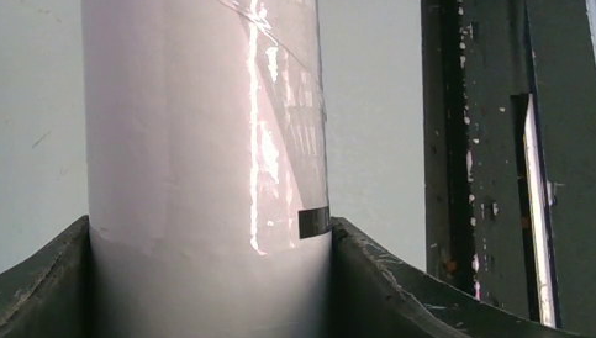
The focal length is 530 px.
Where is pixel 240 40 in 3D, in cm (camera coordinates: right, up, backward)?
(-1.2, 2.6, -10.8)

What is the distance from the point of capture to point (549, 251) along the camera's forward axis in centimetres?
41.5

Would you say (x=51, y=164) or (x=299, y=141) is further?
(x=51, y=164)

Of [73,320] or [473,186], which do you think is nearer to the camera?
[73,320]

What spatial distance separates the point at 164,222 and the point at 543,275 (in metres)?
0.369

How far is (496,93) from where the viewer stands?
1.471ft

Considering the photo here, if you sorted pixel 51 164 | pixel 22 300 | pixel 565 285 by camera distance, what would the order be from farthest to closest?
1. pixel 565 285
2. pixel 51 164
3. pixel 22 300

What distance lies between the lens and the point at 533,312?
0.398 meters

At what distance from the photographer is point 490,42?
46.2cm

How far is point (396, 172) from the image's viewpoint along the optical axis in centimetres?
40.5

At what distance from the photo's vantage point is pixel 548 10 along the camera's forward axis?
1.598ft

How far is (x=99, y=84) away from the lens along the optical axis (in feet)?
0.365

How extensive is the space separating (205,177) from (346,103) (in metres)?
0.315

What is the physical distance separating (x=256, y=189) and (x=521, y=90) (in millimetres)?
399

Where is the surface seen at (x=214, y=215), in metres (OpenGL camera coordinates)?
(-0.017, -0.009, -0.106)

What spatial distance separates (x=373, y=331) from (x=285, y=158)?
0.038 metres

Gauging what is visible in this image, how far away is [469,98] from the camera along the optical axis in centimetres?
44.1

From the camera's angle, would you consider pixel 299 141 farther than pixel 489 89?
No

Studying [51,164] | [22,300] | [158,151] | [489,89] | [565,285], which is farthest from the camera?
[489,89]

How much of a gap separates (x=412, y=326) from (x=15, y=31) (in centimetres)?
37.6

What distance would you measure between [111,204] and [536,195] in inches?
15.15

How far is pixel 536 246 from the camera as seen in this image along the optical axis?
0.414 m

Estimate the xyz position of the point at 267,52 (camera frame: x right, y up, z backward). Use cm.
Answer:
(-0.7, 2.4, -11.1)
